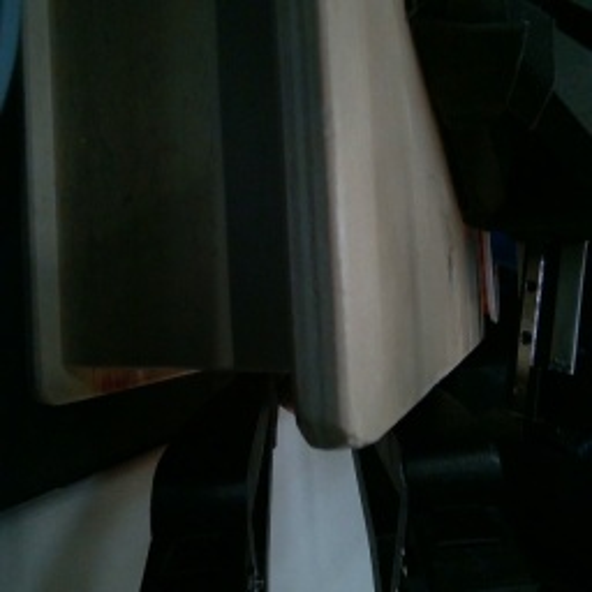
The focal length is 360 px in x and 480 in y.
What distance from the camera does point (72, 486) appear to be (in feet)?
0.365

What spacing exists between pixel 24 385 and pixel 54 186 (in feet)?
0.140

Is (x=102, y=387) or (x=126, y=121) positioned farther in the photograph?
(x=102, y=387)

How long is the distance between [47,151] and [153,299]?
49mm

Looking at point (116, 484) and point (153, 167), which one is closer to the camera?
point (153, 167)

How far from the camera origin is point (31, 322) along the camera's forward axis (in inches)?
3.80

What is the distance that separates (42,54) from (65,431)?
8.0 cm

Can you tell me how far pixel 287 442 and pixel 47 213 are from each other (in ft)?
0.486

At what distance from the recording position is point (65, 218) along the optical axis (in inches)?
3.68

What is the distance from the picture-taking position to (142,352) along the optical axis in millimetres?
81

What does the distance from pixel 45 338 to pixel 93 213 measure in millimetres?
31

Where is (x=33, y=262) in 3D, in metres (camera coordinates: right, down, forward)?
(-0.070, -0.008, 0.095)

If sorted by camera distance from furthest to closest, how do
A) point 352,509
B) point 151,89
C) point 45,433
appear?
point 352,509
point 45,433
point 151,89

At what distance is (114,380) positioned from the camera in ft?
0.374

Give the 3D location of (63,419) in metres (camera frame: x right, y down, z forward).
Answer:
(-0.072, 0.027, 0.109)

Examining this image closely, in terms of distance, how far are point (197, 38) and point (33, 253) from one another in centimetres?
6.4

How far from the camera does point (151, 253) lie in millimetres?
78

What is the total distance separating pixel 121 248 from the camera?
0.272ft

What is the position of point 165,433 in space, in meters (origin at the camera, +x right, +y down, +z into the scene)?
(-0.051, 0.038, 0.138)

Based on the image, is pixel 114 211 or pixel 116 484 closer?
pixel 114 211

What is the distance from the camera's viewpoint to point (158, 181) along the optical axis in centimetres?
7.6

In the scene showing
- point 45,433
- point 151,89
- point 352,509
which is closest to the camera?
point 151,89

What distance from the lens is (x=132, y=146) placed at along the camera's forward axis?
0.079 meters
